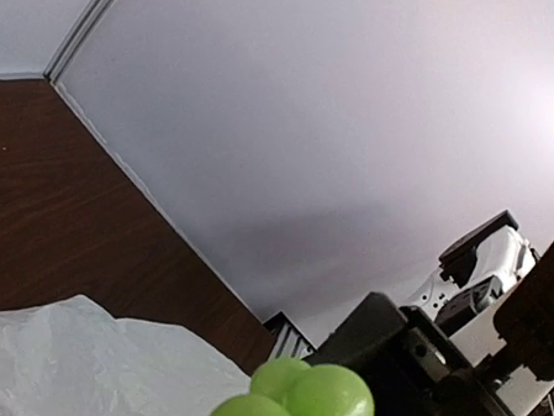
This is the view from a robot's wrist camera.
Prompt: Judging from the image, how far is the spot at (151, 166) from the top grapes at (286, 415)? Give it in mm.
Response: About 775 mm.

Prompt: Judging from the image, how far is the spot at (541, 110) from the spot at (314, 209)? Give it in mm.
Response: About 445 mm.

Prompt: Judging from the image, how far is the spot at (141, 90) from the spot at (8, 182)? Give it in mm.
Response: About 339 mm.

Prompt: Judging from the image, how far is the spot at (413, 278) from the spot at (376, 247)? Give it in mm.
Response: About 92 mm.

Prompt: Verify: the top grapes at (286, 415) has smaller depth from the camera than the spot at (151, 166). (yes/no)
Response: Yes.

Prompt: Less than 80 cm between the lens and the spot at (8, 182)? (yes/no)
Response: Yes.

